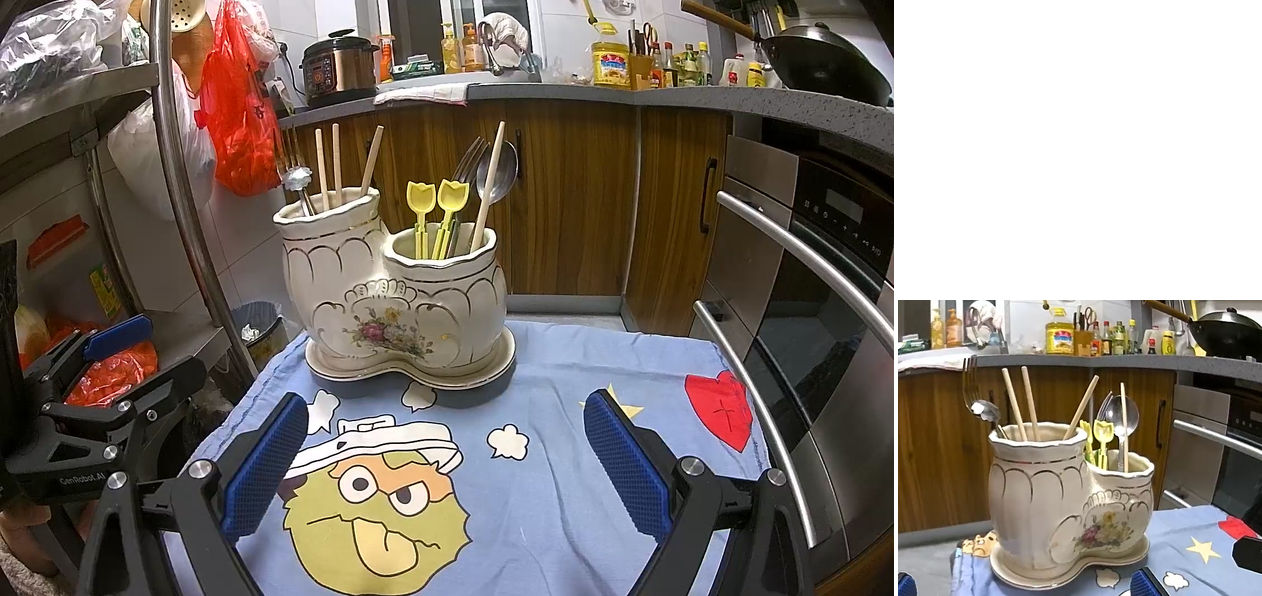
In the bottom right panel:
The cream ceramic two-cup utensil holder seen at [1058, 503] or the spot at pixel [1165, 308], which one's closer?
cream ceramic two-cup utensil holder seen at [1058, 503]
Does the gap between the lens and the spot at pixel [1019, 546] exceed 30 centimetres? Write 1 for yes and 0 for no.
0
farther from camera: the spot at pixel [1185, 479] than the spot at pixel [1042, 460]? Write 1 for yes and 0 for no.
1
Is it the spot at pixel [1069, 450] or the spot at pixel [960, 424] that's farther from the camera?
spot at pixel [960, 424]
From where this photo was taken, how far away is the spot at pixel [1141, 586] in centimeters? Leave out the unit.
9.5
